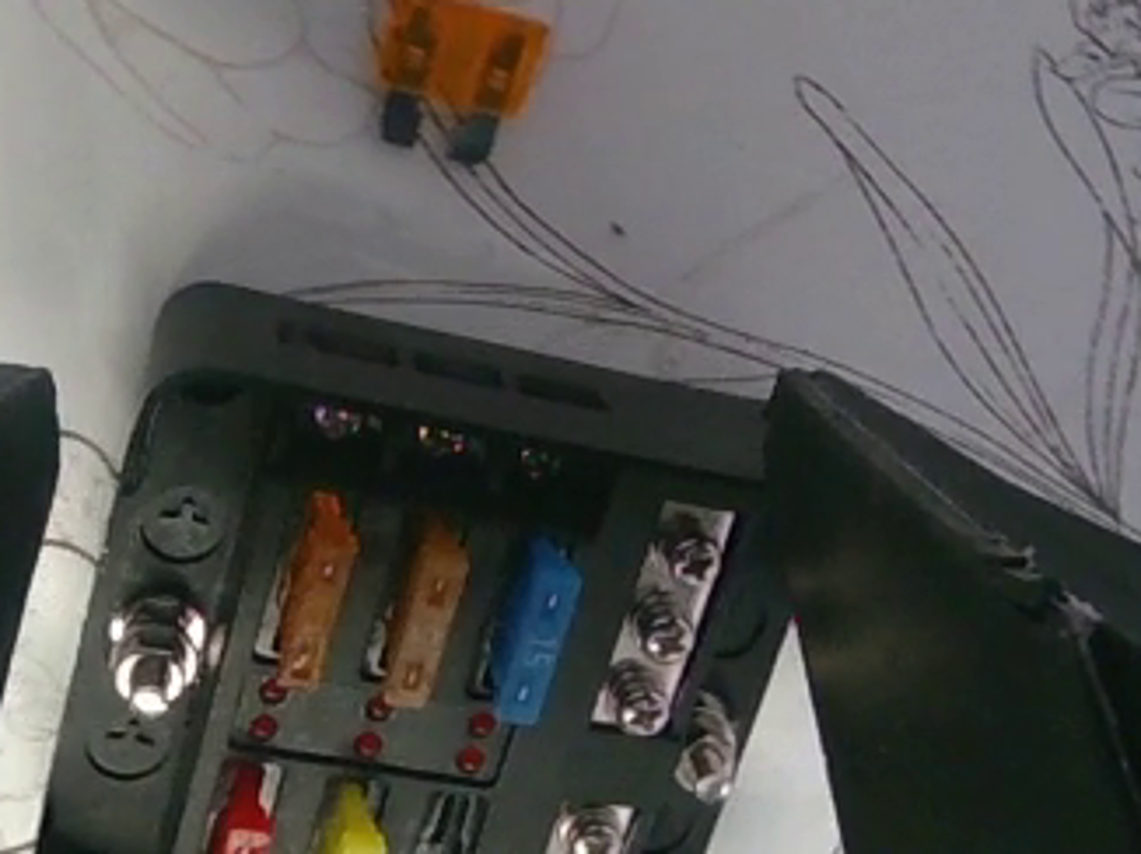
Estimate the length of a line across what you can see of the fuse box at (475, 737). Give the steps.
Physical size ≈ 8.0 cm
Endpoints: (82, 657), (730, 789)
Size in the image = √((730 - 82)² + (789 - 657)²) = 661 px
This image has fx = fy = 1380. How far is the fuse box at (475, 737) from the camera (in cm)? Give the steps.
Depth = focal length × physical size / size in the image = 1380 × 8.0 / 661 = 16.7 cm
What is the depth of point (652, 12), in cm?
16.8
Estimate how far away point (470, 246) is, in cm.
17.3
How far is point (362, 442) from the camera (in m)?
0.149
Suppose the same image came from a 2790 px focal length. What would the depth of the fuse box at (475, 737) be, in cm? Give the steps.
Depth = focal length × physical size / size in the image = 2790 × 8.0 / 661 = 33.8 cm
